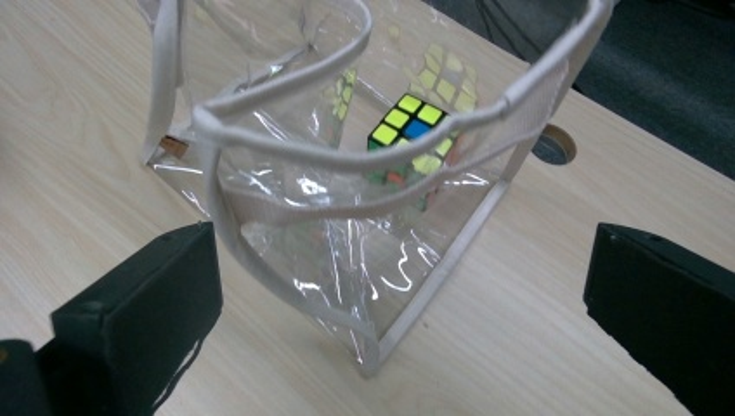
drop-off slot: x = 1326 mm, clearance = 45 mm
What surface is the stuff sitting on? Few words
A light wood-grain tabletop
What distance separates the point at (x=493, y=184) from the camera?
approximately 328 mm
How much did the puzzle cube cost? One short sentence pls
I can't tell its price from a photo.
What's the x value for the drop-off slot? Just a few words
1326 mm
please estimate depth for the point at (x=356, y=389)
approximately 247 mm
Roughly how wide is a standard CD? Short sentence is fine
A standard CD is about 12 cm across.
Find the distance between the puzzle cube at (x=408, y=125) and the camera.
approximately 204 mm
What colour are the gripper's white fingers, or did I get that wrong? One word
Black
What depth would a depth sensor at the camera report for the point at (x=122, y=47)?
approximately 365 mm
